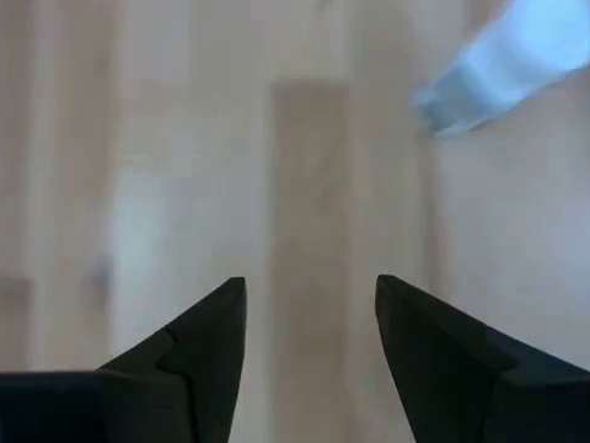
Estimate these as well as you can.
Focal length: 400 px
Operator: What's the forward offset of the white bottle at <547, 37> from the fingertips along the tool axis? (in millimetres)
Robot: 77mm along the approach axis.
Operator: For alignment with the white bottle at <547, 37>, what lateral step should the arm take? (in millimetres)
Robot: Roughly 98mm right.
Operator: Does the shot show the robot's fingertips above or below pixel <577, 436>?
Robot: The robot's fingertips appear above pixel <577, 436> in the shot.
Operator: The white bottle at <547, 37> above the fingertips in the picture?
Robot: Yes.
